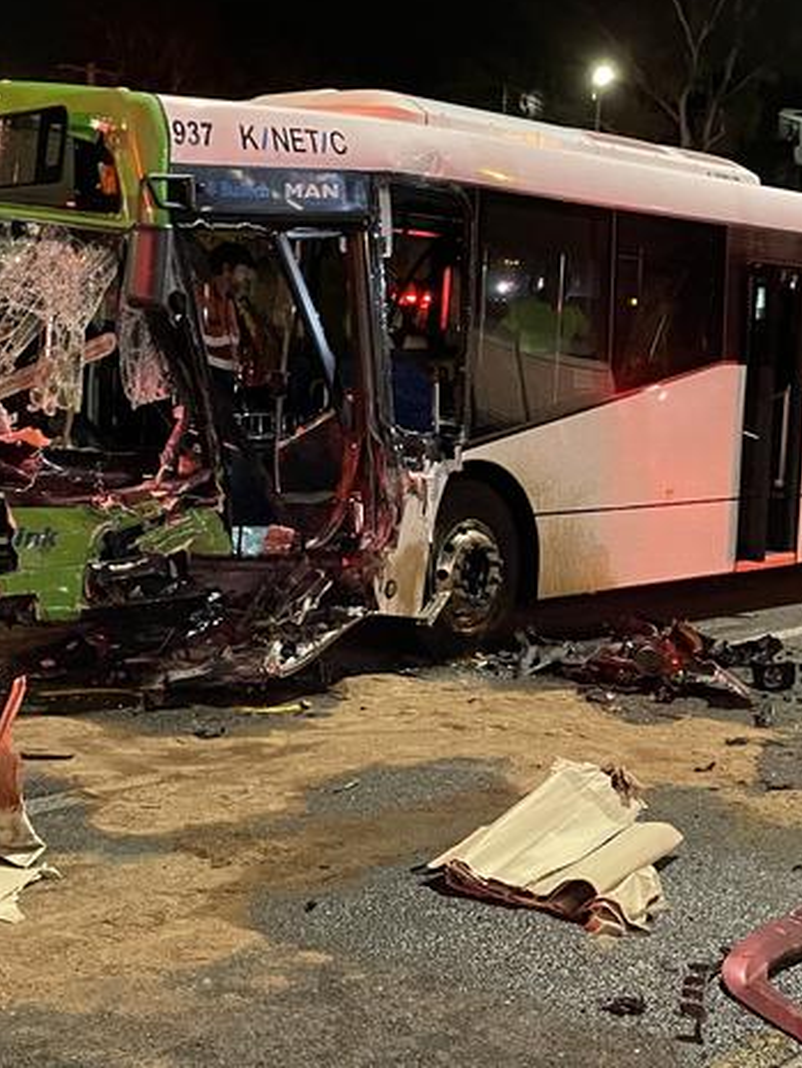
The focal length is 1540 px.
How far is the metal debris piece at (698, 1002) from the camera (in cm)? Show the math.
Edge pixels: (704, 959), (686, 1041)
Physical size ≈ 24.5 cm
Size in pixels = √((704 − 686)² + (1041 − 959)²) = 84 px
Distance from the camera = focal length × physical size ÷ size in pixels = 1540 × 24.5 ÷ 84 = 449.2 cm
